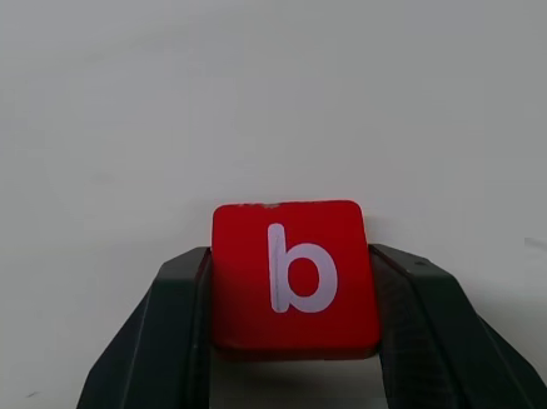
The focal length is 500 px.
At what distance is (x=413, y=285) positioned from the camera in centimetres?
7.5

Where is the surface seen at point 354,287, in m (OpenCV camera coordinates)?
(0.015, 0.015, 0.091)

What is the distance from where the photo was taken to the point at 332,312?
89mm

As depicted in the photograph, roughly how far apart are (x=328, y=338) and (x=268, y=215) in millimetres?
26

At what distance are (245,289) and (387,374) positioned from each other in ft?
0.094

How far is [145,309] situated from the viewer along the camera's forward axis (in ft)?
0.232

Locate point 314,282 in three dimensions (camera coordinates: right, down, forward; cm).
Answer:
(0.7, 1.4, 9.1)

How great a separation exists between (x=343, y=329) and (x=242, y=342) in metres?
0.018

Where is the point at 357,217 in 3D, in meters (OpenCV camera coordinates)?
(0.016, 0.003, 0.098)

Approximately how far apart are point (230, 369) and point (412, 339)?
0.144 feet

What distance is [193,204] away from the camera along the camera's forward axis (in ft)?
0.377

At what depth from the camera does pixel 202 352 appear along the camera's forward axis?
69mm

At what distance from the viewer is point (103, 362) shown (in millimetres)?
65

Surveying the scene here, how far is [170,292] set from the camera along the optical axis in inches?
2.88

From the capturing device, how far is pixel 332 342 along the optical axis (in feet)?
0.284

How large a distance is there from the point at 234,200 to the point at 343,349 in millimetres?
45

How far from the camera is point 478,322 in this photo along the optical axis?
6.9 cm

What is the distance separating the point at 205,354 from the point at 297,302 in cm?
2.2
